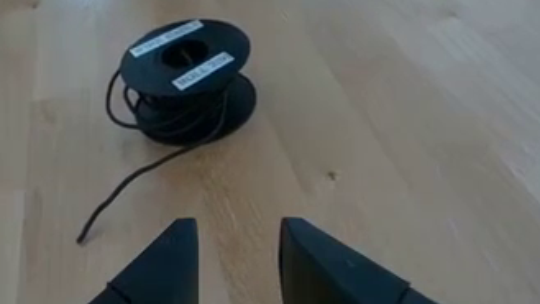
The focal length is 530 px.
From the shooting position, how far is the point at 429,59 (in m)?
0.307

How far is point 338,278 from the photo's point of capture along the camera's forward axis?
78mm

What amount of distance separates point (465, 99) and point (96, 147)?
19.0cm

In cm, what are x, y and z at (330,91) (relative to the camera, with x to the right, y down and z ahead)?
(3.1, -3.3, 29.4)

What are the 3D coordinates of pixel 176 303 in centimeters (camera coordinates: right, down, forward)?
(-1.2, 2.0, 6.8)

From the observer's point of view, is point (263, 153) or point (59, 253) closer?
point (59, 253)

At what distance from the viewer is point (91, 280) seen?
0.704 ft

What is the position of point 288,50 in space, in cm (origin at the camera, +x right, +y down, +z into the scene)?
(1.0, -6.1, 32.5)

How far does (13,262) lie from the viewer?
22.3 cm

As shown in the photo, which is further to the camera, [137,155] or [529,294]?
[137,155]

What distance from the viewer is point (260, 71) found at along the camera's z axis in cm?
31.2

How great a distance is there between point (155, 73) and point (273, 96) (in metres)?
0.068

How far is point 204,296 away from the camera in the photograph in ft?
0.679

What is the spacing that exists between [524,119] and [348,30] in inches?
4.48

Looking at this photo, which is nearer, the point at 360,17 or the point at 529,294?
the point at 529,294

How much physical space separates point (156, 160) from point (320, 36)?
0.133 m

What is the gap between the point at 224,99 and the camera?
0.870 feet

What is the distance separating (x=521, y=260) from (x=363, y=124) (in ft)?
0.306

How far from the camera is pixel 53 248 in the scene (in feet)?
0.744

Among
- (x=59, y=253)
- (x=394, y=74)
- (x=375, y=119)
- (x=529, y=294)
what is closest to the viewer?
(x=529, y=294)

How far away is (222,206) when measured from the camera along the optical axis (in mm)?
240

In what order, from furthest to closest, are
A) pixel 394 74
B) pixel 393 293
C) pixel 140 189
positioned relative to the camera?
pixel 394 74 > pixel 140 189 > pixel 393 293

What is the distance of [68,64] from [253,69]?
0.124m
